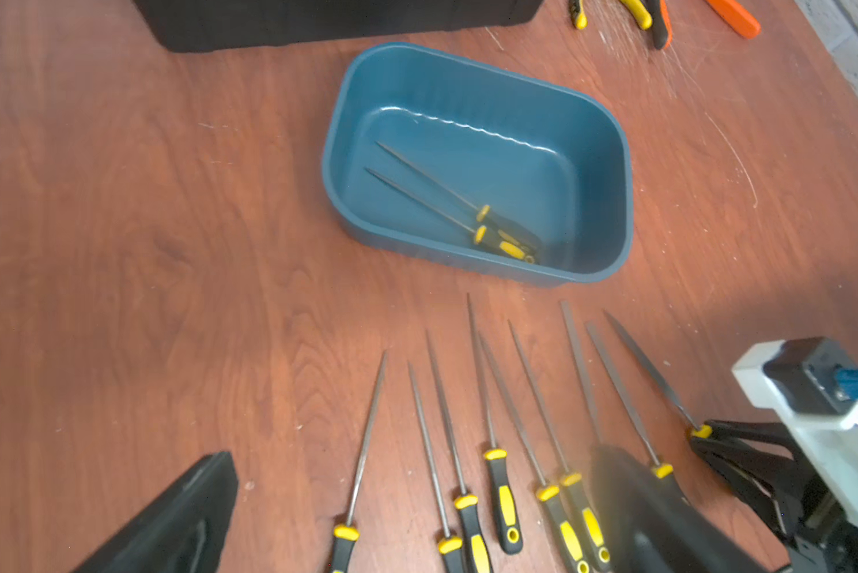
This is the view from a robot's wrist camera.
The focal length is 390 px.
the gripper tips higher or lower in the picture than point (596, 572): higher
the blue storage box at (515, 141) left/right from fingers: right: 9.7 cm
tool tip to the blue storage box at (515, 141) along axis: 32.4 cm
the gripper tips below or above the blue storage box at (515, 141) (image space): below
